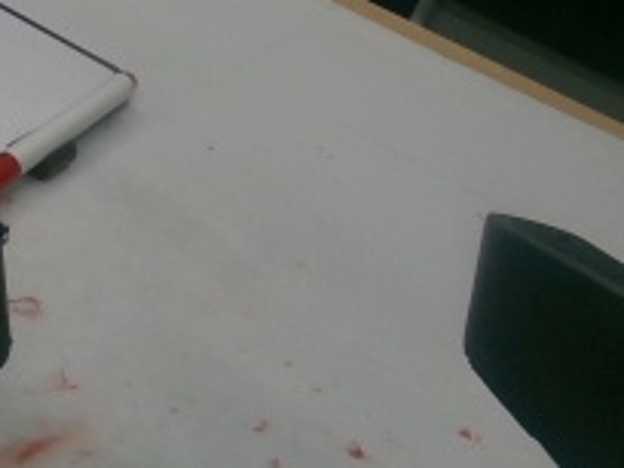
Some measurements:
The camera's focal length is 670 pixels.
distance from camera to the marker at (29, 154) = 8.2 in
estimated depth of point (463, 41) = 66.3 in
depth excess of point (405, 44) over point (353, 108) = 3.8 in
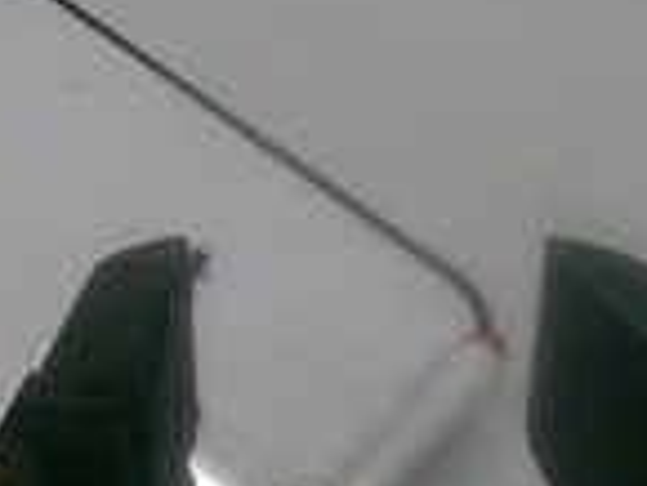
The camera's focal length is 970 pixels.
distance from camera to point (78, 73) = 9.6 in
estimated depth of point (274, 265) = 8.2 in
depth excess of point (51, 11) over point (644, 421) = 7.1 in
